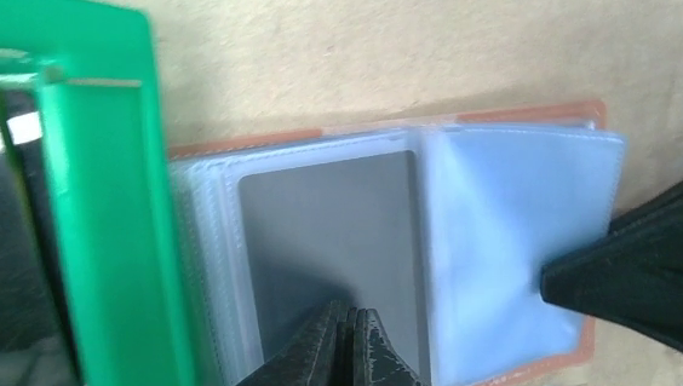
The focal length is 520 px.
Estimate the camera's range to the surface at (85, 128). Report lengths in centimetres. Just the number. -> 10.8
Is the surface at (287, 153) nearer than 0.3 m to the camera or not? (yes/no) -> yes
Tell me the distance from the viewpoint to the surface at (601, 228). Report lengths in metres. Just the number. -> 0.180
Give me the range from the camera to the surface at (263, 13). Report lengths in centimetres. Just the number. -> 15.4
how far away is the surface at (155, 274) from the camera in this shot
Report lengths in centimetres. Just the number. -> 12.2
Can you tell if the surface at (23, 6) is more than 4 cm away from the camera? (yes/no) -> yes
